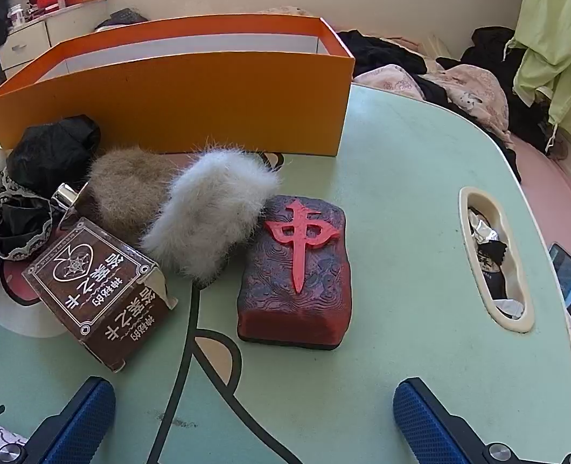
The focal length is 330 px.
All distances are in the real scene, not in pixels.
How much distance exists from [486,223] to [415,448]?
0.162 metres

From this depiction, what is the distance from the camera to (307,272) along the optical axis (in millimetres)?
112

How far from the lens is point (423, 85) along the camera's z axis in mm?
655

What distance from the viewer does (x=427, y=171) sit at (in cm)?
20.9

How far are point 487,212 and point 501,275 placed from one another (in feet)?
0.164

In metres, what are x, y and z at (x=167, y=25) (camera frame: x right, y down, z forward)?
(-0.095, -0.187, 0.238)

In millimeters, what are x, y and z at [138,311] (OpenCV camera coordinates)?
(-52, 27, 107)

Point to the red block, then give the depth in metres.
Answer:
[294,274], 0.108 metres

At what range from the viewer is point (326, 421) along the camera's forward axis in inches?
3.90

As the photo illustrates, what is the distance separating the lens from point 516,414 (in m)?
0.100

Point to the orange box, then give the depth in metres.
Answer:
(178, 87), 0.162 metres

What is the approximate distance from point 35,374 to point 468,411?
0.176 metres

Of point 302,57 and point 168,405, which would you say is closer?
point 168,405

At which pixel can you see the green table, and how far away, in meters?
(389, 227), 0.167 meters

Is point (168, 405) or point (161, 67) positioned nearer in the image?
point (168, 405)

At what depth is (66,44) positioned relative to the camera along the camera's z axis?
230 mm

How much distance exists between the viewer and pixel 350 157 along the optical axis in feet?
0.683

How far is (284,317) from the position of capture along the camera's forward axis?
10.3 cm

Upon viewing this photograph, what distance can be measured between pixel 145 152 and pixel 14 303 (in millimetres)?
99

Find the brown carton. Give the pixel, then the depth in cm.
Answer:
[104,287], 10.4 cm

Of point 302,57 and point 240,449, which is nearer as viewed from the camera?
point 240,449
